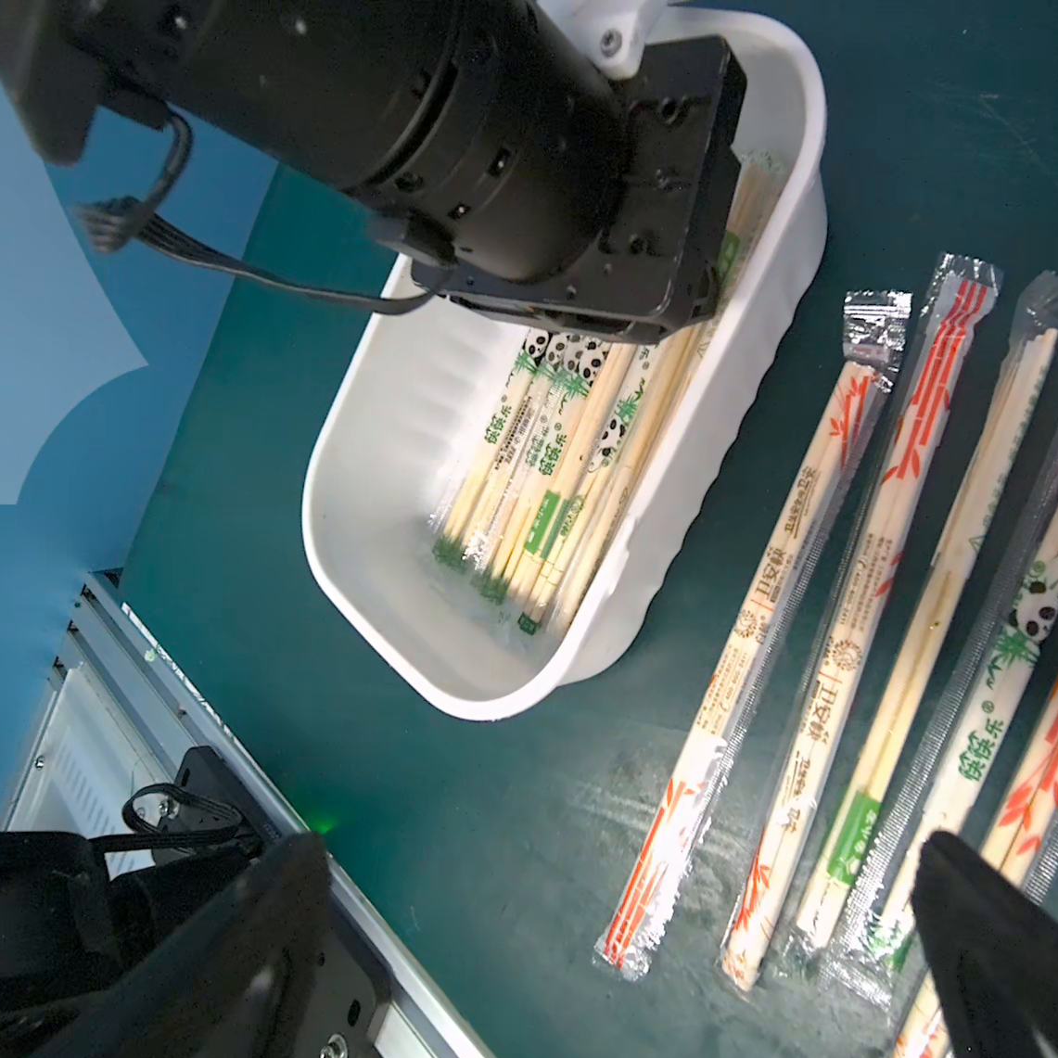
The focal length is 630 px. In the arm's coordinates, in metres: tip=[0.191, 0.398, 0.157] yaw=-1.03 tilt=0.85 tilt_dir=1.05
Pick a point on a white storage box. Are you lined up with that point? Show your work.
White storage box: pixel (432, 361)
Spot straight below the gripper: (810, 788)
Error right in the picture ≈ -0.167 m
Error up in the picture ≈ 0.181 m
Picture right, in the arm's axes = (cos(yaw), sin(yaw)) = (cos(-1.03), sin(-1.03)) = (0.515, -0.857)
Picture up, in the arm's axes = (-sin(yaw), cos(yaw)) = (0.857, 0.515)
Move = error right × picture right + error up × picture up = -0.167 × (0.515, -0.857) + 0.181 × (0.857, 0.515) = (0.069, 0.236) m
Target = tip + move = (0.191, 0.398) + (0.069, 0.236) = (0.260, 0.634) m
Distance to move = √(0.069² + 0.236²) = 0.246 m
Lined up (within 0.02 m)? 0.246 ≥ 0.02, so no
